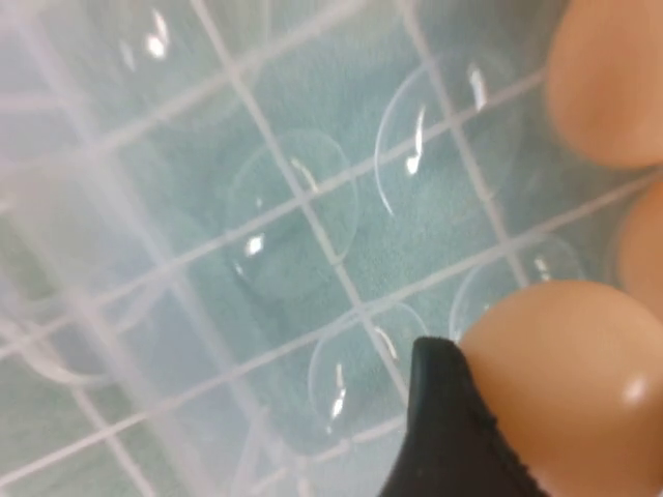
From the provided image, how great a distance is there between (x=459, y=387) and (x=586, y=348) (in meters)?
0.029

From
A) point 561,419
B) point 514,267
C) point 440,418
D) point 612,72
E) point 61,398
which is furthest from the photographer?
point 61,398

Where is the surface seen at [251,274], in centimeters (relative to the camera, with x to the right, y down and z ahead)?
(-2.6, 0.6, 19.9)

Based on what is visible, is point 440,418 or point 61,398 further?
point 61,398

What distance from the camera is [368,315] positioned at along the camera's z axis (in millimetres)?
199

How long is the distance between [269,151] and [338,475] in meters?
0.114

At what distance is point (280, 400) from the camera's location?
0.212 metres

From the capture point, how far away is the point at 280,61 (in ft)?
0.593

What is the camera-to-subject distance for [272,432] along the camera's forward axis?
21.6 centimetres

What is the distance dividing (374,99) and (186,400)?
118 mm

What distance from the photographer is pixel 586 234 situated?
0.611 feet

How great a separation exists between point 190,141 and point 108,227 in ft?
0.130

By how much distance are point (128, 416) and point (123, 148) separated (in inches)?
3.64

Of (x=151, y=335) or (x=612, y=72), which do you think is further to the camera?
(x=151, y=335)

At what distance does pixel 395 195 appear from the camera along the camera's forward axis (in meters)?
0.188

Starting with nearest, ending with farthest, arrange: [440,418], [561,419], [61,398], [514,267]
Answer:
1. [440,418]
2. [561,419]
3. [514,267]
4. [61,398]

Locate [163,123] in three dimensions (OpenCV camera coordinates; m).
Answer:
(-0.050, -0.039, 0.188)

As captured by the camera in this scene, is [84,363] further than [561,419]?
Yes

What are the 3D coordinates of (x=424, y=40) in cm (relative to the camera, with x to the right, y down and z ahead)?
(2.5, -6.0, 17.6)

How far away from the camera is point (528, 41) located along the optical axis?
17.3cm

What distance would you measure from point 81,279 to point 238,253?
54 millimetres

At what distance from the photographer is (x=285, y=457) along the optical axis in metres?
0.218

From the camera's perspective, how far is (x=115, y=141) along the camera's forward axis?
0.628 feet
